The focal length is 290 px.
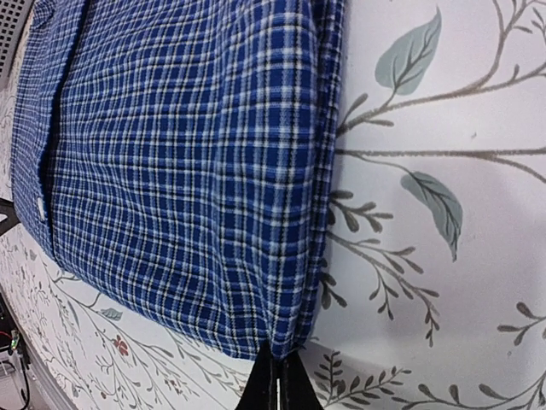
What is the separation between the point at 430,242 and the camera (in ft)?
0.241

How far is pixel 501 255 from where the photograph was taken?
0.208 ft

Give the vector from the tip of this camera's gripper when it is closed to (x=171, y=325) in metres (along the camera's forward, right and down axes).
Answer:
(0.008, -0.041, -0.005)

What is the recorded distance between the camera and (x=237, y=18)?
0.256 ft

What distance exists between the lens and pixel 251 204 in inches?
3.09

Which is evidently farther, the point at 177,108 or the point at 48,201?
the point at 48,201

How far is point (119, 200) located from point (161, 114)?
0.041 m

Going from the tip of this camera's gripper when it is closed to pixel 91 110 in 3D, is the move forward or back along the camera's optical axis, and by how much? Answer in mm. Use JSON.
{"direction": "forward", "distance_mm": 18}

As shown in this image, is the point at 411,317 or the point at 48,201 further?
the point at 48,201

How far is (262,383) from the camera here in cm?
6.6

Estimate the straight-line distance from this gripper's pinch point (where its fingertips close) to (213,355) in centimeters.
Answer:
3.7

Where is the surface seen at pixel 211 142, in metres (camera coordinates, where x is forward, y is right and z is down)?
(0.091, -0.020, -0.020)

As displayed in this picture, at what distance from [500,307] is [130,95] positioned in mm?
149

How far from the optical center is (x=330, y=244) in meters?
0.087

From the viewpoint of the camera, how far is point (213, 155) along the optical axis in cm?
9.1

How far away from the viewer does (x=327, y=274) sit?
3.47 inches

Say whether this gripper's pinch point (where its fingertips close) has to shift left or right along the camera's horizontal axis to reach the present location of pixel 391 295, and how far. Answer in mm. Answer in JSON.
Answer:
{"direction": "right", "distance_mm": 33}

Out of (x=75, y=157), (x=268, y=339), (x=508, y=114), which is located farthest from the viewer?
(x=75, y=157)

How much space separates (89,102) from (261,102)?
9.5cm

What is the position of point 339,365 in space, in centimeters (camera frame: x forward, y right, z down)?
(8.7, 2.2, 5.5)

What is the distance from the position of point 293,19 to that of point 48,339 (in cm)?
37.7

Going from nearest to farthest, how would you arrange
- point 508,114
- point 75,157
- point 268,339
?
point 508,114 → point 268,339 → point 75,157

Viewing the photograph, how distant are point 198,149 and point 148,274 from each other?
0.173 feet

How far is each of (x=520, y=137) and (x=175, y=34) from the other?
120 mm

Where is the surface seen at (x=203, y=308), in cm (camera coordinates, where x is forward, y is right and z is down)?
(9.7, -2.5, 3.7)

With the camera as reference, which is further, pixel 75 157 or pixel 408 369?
pixel 75 157

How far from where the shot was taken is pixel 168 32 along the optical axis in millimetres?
94
